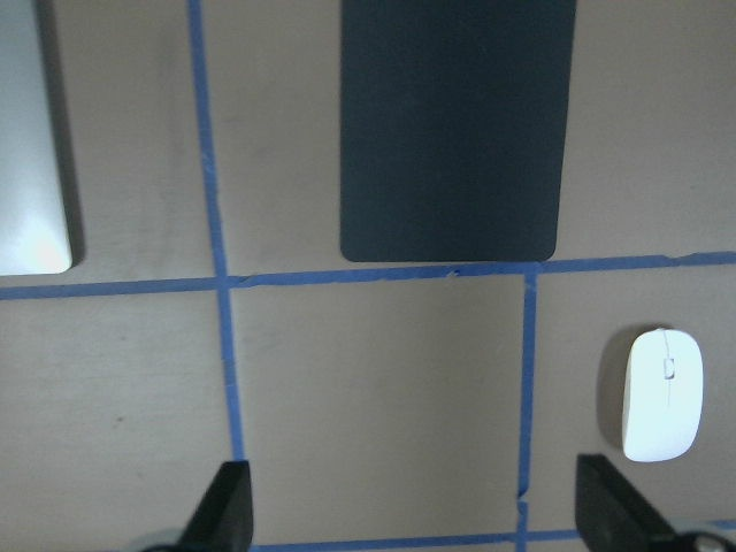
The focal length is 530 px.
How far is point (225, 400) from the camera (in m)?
0.432
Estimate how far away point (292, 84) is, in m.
0.381
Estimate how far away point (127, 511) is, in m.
0.453
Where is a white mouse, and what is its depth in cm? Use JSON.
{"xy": [662, 396], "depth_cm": 41.1}
